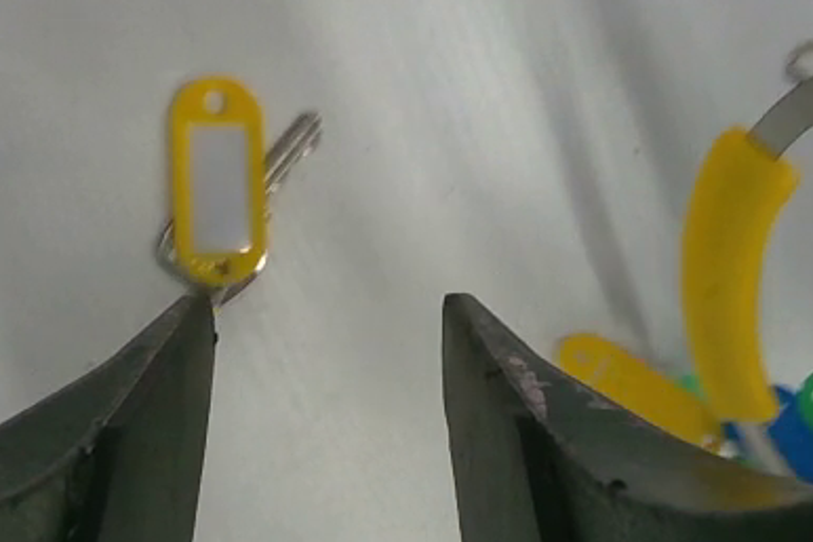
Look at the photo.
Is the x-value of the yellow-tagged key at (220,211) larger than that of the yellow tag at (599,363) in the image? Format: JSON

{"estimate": "no"}

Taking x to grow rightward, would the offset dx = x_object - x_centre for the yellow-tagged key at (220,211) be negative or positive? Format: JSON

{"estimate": "negative"}

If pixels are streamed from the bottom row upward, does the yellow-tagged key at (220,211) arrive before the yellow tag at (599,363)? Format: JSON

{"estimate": "no"}

